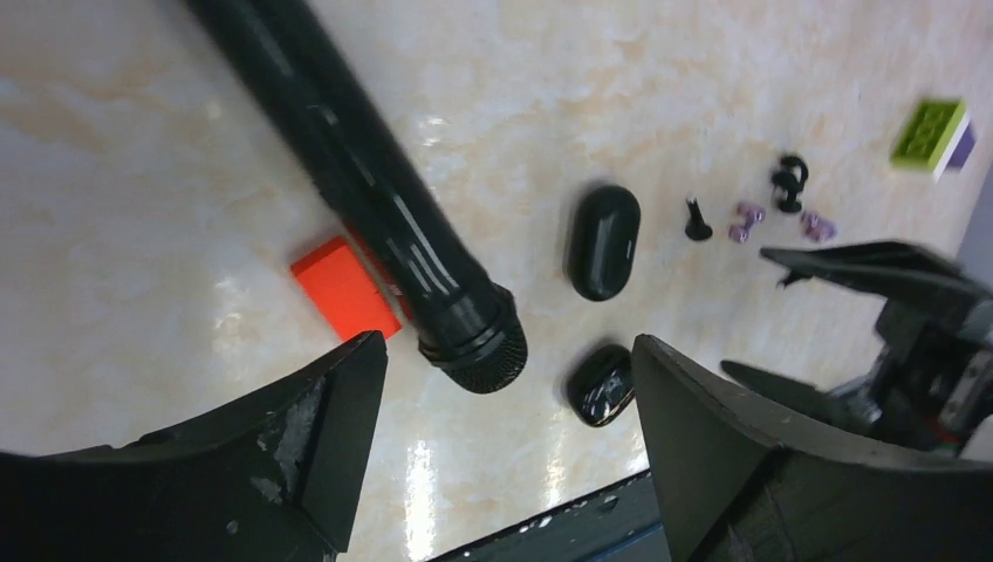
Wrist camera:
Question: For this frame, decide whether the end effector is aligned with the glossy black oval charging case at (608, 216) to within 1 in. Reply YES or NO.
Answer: NO.

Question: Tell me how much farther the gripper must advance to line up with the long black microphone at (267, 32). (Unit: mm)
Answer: ~79 mm.

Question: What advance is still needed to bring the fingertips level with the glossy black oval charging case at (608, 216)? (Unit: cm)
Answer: ~12.0 cm.

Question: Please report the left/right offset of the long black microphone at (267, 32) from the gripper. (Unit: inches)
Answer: Left 2.9 in.

